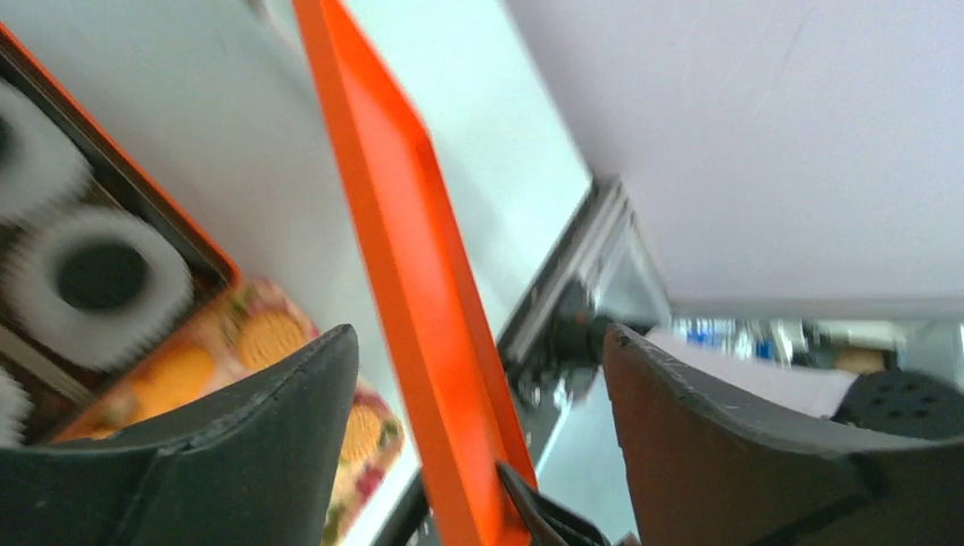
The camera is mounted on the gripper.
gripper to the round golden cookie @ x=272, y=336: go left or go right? Left
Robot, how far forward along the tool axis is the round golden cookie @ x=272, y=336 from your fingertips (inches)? 4.8 in
